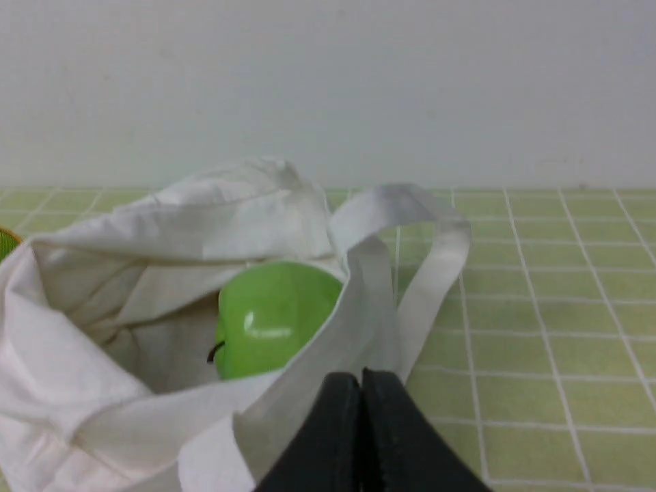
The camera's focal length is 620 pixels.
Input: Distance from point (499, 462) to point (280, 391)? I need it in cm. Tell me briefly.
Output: About 13.3 centimetres.
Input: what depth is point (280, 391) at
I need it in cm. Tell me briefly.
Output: It's 26.8 centimetres away.
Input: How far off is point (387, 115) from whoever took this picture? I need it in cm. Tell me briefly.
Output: The camera is 57.4 centimetres from point (387, 115).
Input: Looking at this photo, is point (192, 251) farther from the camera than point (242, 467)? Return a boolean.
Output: true
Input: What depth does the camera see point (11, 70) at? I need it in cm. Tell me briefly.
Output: Somewhere near 58.8 centimetres.
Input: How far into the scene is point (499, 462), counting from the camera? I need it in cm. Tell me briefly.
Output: 32.2 centimetres, roughly.
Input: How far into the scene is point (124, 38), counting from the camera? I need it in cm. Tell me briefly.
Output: The depth is 56.1 centimetres.
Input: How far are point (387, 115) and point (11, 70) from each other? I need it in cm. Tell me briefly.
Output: Around 35.2 centimetres, point to point.
